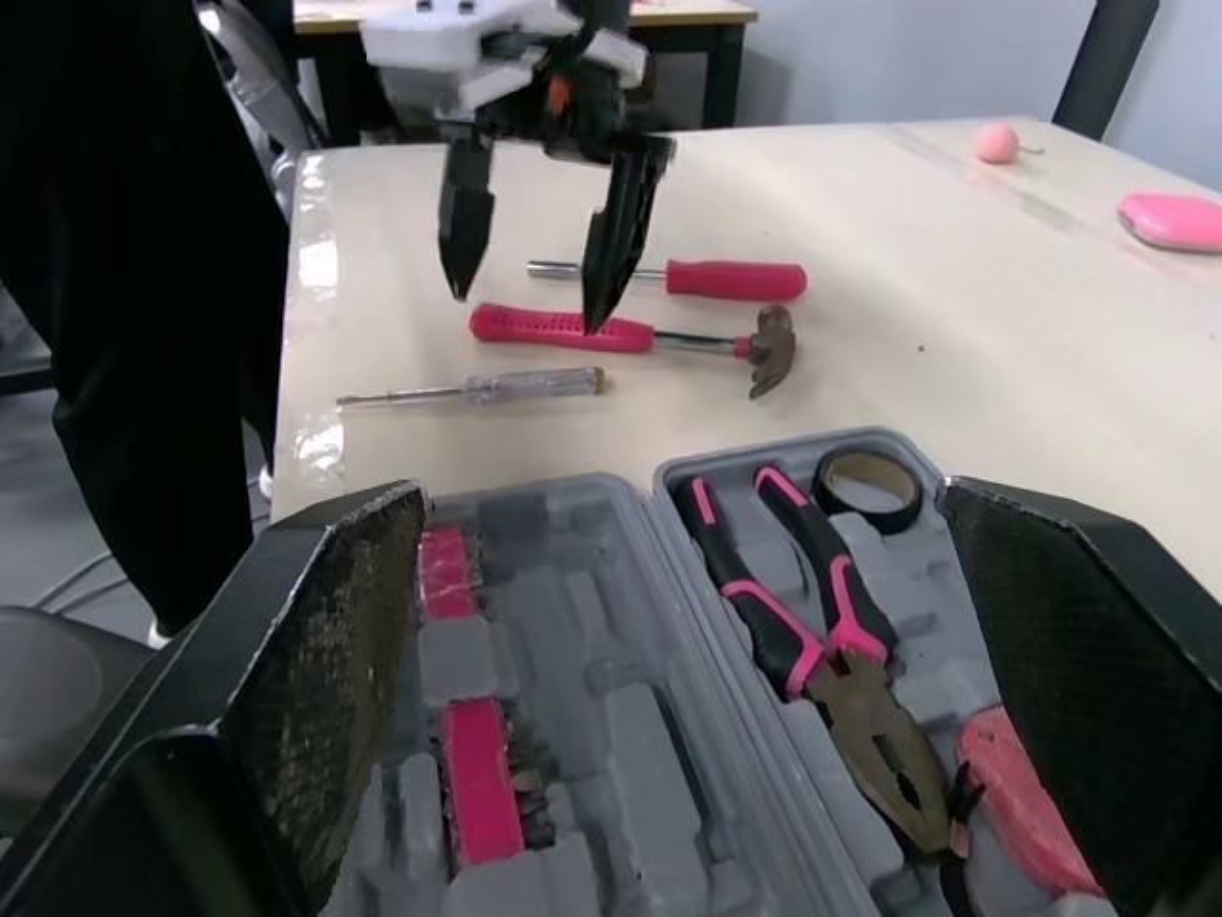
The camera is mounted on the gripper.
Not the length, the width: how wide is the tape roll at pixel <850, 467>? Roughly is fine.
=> Somewhere near 4 cm.
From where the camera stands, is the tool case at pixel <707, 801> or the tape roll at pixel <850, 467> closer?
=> The nearer one is the tool case.
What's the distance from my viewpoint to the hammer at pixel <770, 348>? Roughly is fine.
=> Looks like 39 cm.
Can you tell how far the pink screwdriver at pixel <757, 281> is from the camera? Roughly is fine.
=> I'd say 45 cm.
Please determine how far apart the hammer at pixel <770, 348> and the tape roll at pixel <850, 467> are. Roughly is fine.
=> That's roughly 10 cm.
